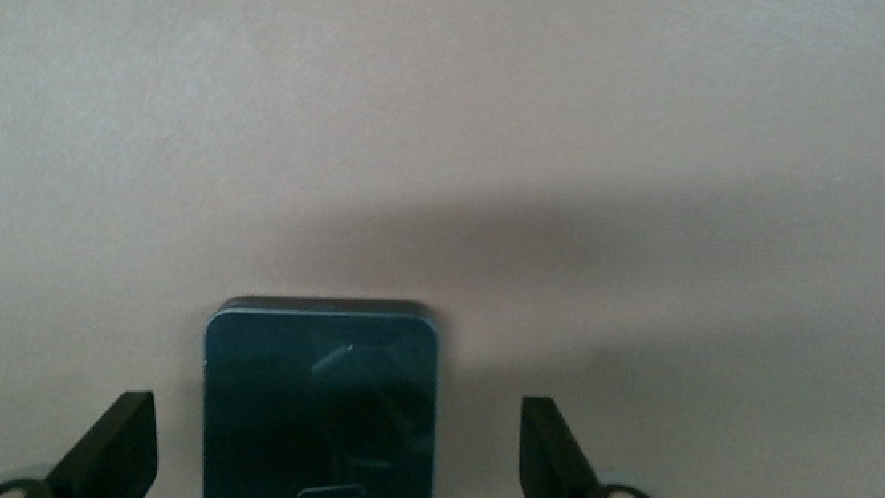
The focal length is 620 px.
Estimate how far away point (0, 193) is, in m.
0.202
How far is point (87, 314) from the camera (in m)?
0.204
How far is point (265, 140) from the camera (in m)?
0.202
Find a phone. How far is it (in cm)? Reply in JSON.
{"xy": [322, 384], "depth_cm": 19.1}
